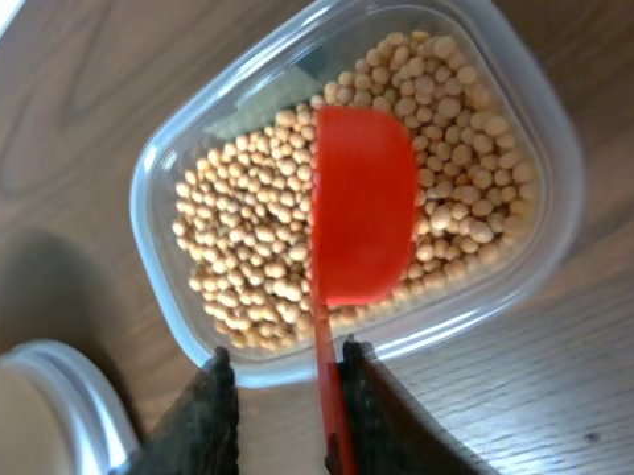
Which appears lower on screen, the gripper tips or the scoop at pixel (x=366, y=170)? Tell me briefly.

The gripper tips are lower in the frame.

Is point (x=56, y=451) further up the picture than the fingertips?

No.

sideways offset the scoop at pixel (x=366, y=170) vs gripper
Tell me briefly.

Around 2.5 centimetres to the right.

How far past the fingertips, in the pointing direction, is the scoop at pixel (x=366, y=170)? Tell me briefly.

About 4.6 centimetres, forward only.

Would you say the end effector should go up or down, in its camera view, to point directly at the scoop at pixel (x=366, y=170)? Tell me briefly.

The answer is up.

